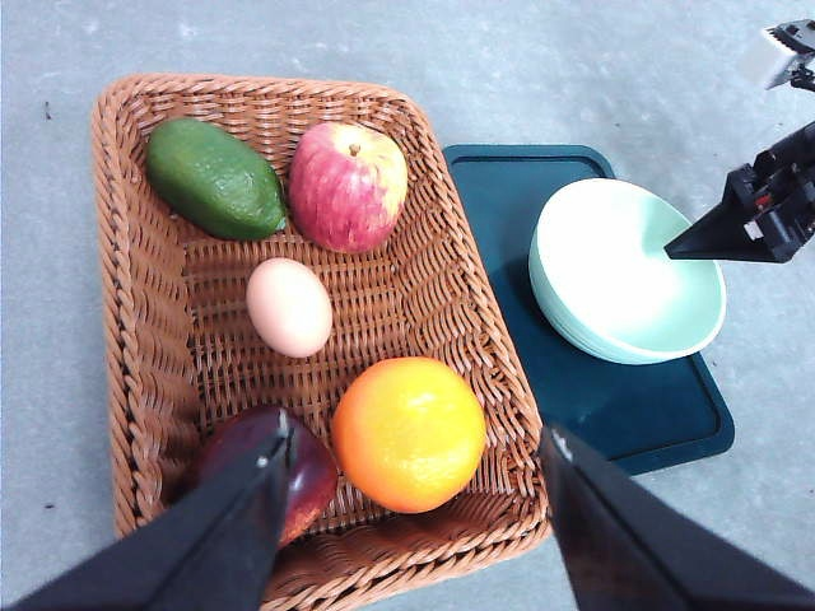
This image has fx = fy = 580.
Of the green fruit and the orange, which lies nearer to the camera? Return JSON.
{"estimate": "orange"}
What width must the gripper clear to close on the egg? In inches, please. Return JSON.
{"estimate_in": 1.7}
Do you know how wide the orange is? In inches, please. Return JSON.
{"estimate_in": 2.9}
